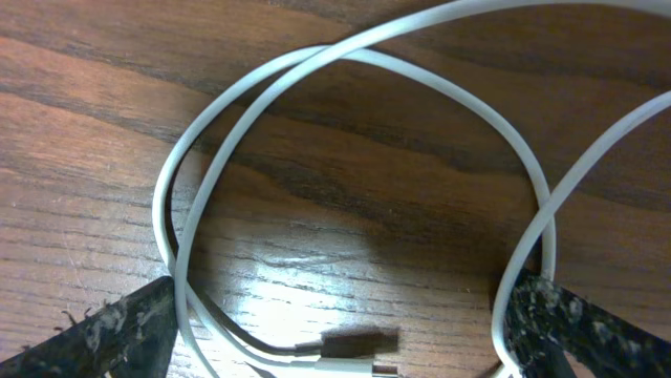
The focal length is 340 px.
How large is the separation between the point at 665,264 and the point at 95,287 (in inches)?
6.41

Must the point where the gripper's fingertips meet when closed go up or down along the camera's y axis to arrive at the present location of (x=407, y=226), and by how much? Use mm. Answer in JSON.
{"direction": "up", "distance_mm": 24}

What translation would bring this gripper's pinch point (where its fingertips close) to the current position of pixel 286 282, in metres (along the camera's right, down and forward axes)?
(-0.013, -0.007, 0.004)

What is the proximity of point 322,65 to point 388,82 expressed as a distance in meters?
0.02

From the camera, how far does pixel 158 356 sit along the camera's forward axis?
0.275ft

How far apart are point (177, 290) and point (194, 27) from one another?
0.07m

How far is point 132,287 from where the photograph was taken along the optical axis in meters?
0.10

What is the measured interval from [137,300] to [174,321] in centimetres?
1.4

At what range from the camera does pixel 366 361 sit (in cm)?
10.3

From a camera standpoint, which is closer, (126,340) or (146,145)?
(126,340)

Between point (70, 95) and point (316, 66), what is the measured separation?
2.53 inches

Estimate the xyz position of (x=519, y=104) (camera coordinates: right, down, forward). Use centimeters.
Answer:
(4.7, -2.1, 8.5)

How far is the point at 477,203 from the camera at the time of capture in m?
0.09

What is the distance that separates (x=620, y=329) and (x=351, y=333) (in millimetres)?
64

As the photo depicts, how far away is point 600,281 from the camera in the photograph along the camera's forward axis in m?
0.10

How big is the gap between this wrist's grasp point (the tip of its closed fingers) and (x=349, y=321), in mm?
9

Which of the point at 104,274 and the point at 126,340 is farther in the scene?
the point at 104,274

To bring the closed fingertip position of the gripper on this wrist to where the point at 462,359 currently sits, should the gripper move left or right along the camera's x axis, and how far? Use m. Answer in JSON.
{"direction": "right", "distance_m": 0.040}

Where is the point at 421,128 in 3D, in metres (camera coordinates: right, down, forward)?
(0.023, -0.015, 0.087)

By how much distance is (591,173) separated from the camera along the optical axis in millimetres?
88

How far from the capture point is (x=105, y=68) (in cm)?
8.6

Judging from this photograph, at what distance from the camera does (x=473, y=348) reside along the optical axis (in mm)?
101

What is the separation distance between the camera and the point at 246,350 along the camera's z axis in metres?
0.10

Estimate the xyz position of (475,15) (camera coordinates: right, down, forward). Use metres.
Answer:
(0.034, -0.041, 0.080)
